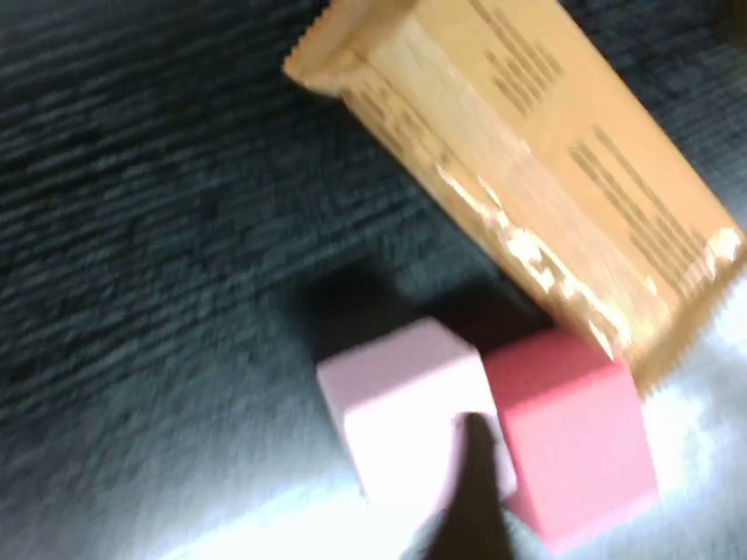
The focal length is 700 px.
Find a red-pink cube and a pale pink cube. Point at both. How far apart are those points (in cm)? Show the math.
Red-pink cube: at (571, 432), depth ≈ 17.9 cm
Pale pink cube: at (404, 407), depth ≈ 16.6 cm
Difference across the image ≈ 4.4 cm
Depth difference = 17.9 − 16.6 = 1.3 cm
Straight-line distance = √(difference across the image² + depth difference²) = √(4.4² + 1.3²) = 4.6 cm
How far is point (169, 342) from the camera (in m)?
0.191
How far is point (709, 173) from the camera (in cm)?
22.4
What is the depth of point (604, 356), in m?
0.188
